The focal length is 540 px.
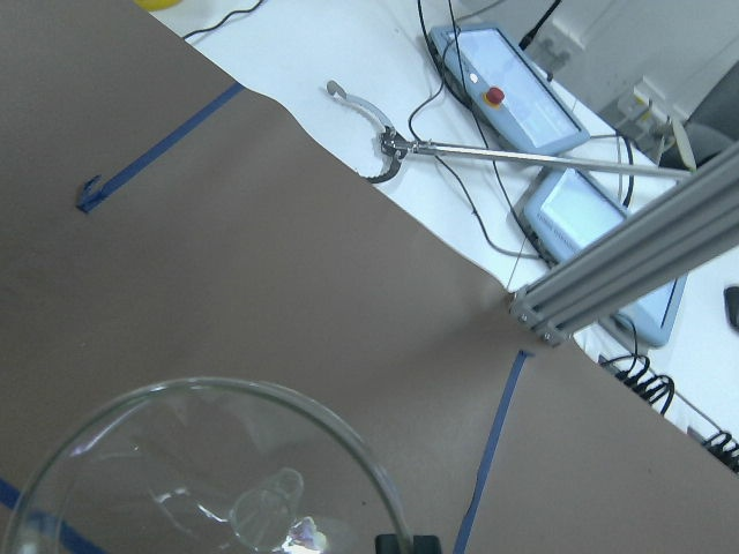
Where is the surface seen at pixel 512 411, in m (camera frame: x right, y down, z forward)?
(0.137, 0.127, 0.515)

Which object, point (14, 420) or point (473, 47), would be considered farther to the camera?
point (473, 47)

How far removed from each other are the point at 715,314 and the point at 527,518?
72.0cm

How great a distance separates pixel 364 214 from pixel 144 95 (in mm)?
234

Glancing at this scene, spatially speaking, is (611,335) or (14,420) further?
(611,335)

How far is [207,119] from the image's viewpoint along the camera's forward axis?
51.5 cm

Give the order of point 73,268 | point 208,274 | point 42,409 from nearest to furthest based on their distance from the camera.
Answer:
point 42,409 < point 73,268 < point 208,274

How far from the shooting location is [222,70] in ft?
1.815

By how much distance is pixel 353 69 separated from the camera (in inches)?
32.93

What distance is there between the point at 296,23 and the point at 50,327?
63.7 centimetres

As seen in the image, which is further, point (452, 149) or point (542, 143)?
point (542, 143)

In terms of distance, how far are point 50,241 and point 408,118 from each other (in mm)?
579

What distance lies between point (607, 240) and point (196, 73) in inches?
16.81

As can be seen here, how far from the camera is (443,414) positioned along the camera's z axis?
478 mm

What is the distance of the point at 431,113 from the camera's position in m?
0.870

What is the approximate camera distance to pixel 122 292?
0.400m

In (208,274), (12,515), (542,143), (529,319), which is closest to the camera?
(12,515)

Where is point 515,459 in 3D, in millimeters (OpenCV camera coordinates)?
(134, 165, 490)

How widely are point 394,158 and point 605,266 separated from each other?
14.64 inches

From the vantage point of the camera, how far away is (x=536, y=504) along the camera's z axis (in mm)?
478

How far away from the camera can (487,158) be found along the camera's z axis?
0.840 m

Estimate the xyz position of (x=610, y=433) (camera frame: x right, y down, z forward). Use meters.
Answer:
(0.253, 0.162, 0.562)

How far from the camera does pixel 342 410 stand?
436 mm
